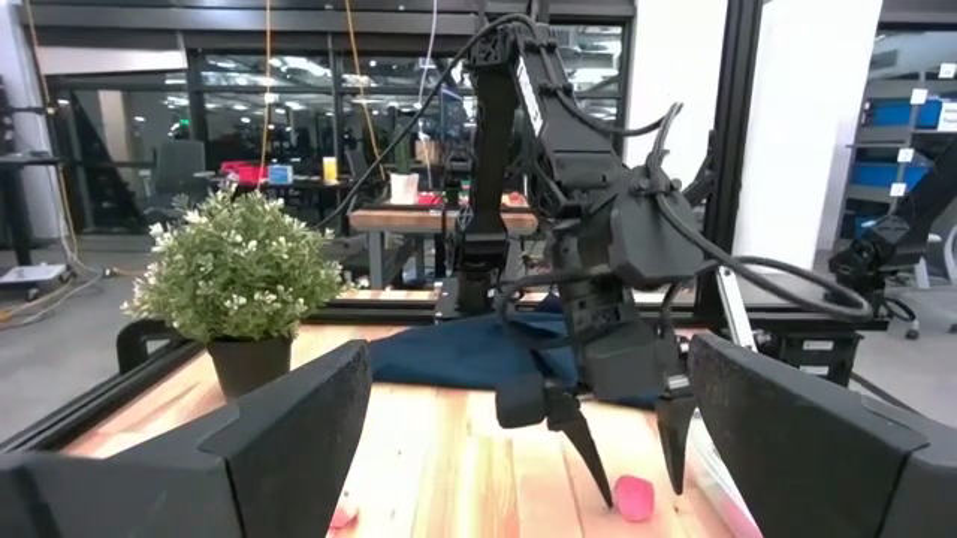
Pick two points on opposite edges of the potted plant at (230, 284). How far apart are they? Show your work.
Real size ≈ 14.7 cm
Edges: (191, 338), (284, 214)
Size in pixels = √((284 - 191)² + (338 - 214)²) = 155 px
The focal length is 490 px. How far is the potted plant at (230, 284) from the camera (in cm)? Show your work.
Depth = focal length · real size / size in pixels = 490 · 14.7 / 155 = 46.5 cm
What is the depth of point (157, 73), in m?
4.296
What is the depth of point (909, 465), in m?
0.057
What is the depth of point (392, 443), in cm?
45.2
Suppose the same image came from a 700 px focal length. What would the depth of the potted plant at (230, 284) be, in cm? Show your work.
Depth = focal length · real size / size in pixels = 700 · 14.7 / 155 = 66.4 cm
